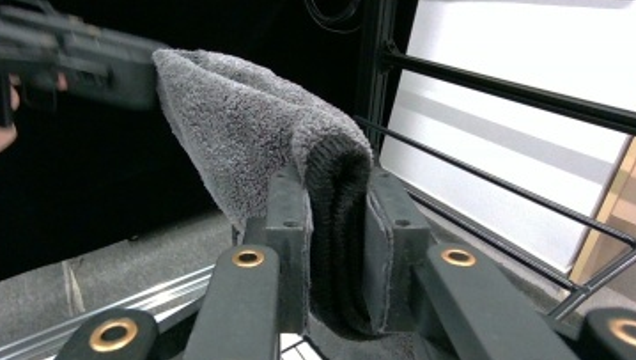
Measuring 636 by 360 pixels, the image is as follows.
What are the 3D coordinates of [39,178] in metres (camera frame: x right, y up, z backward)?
(-0.822, 0.005, -1.084)

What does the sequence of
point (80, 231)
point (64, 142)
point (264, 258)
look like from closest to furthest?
point (264, 258)
point (64, 142)
point (80, 231)

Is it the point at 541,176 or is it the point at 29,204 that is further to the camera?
the point at 541,176

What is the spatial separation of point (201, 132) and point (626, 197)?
139.4cm

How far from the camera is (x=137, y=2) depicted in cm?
97.6

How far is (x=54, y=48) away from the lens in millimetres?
161

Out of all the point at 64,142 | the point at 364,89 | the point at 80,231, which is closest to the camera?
the point at 64,142

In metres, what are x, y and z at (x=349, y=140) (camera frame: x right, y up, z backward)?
(0.007, 0.009, -0.091)

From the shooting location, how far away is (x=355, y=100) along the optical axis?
1615mm

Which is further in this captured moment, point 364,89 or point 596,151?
point 364,89

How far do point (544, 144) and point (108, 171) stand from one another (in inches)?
55.52

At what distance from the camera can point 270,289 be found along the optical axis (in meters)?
0.060

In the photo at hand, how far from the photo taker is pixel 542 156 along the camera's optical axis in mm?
1299

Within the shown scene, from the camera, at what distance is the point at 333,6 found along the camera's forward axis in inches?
52.68

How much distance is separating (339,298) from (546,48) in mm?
1351

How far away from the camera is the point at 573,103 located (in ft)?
2.972

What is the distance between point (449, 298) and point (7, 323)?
5.056ft

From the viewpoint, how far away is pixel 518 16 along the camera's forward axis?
121.8 centimetres

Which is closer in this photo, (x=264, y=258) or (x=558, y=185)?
(x=264, y=258)

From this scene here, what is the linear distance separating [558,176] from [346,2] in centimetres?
91.5

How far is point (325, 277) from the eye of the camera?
0.312 feet

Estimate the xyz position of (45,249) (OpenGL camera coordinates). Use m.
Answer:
(-0.896, -0.228, -1.210)

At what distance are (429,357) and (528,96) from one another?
1059 mm
